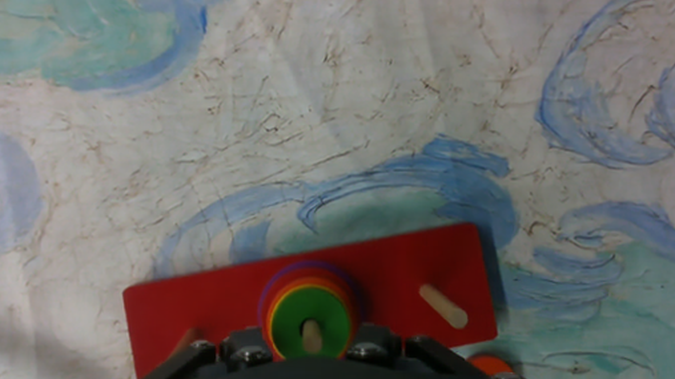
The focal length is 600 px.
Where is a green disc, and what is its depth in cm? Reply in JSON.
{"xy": [310, 302], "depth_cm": 26.8}
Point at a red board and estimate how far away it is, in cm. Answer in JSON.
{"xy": [207, 301], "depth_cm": 30.0}
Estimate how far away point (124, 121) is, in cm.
31.1
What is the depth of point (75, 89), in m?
0.31
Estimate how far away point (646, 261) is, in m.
0.31
